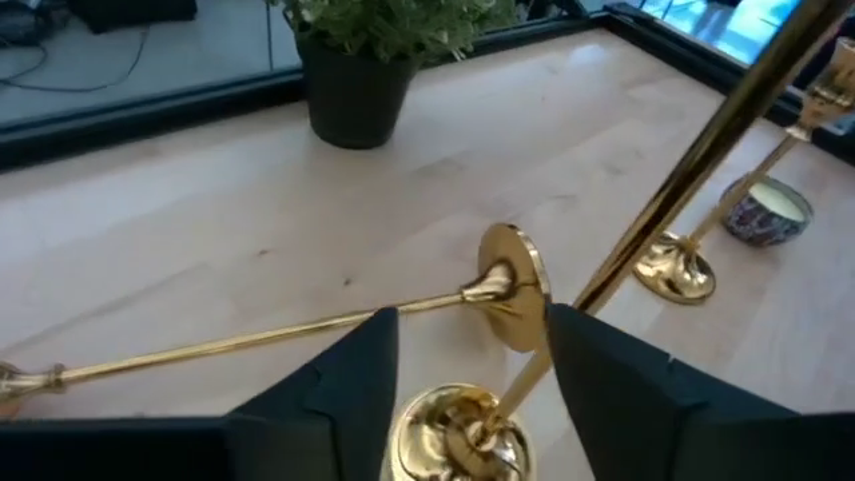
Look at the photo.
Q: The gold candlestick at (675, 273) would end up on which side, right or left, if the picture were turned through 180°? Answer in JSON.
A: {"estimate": "left"}
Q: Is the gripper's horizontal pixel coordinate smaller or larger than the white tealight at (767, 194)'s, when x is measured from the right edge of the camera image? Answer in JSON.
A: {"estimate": "larger"}
